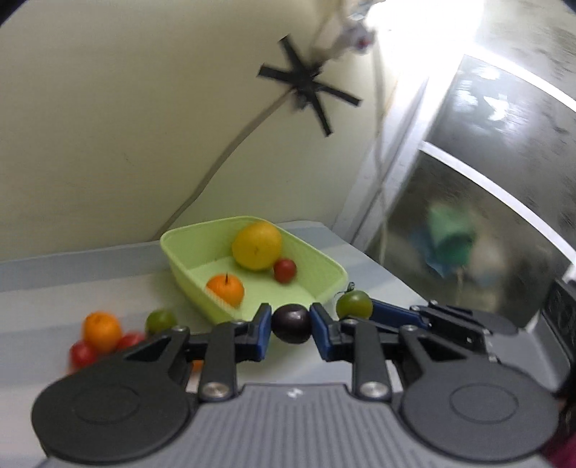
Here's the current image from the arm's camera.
### For an observer opposite the camera and looking at it, does the green tomato at <354, 304> appear to the left of the orange fruit at <226, 290>?
yes

### If this photo were placed immediately to the right of another photo, would the light green bowl at <180, 266> be closer to the join than to this photo's outer edge?
yes

### If you number the objects in this photo along a horizontal line so that the yellow citrus gets a smaller number than the green tomato at <354, 304>, do you start counting from the right or left?
left

### With depth measured from the camera, does `depth(the dark purple fruit at <292, 323>) < depth(the yellow citrus)` hold?
yes

